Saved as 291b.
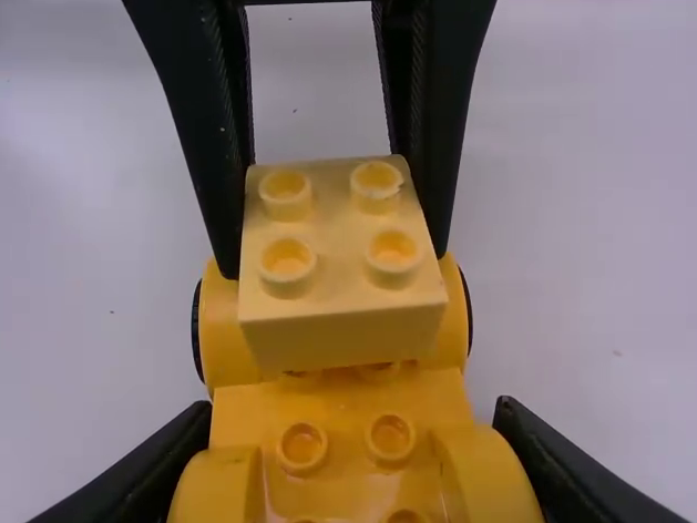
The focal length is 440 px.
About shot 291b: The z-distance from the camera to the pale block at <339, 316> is seven centimetres.
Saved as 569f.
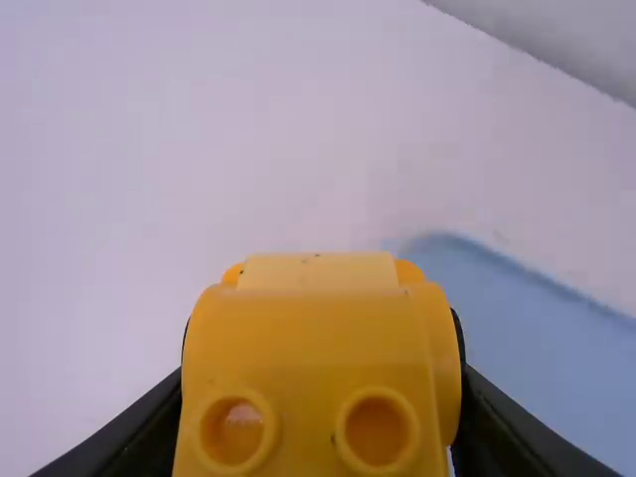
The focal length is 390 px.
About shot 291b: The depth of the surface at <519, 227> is fifteen centimetres.
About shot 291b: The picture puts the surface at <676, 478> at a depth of ten centimetres.
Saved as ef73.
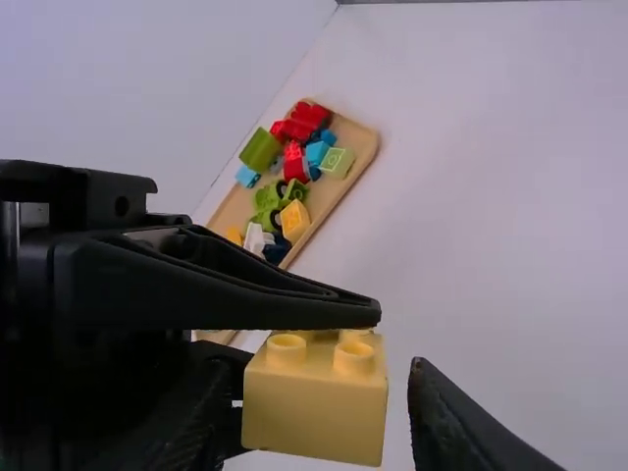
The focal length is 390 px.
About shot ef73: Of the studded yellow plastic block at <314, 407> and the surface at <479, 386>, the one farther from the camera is the surface at <479, 386>.
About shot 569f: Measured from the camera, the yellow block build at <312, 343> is seven centimetres away.
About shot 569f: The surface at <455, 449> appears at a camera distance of eight centimetres.
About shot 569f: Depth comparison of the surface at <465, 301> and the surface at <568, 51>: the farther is the surface at <568, 51>.
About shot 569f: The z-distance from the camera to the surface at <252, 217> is twenty-four centimetres.
